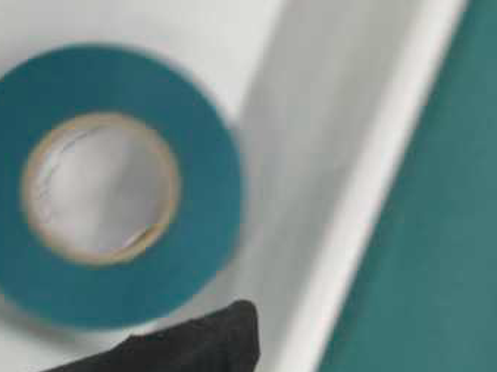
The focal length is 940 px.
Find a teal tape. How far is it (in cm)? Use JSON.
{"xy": [62, 84], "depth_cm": 23.3}
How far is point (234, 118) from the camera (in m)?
0.26
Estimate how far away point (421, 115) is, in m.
0.27
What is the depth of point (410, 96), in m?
0.23
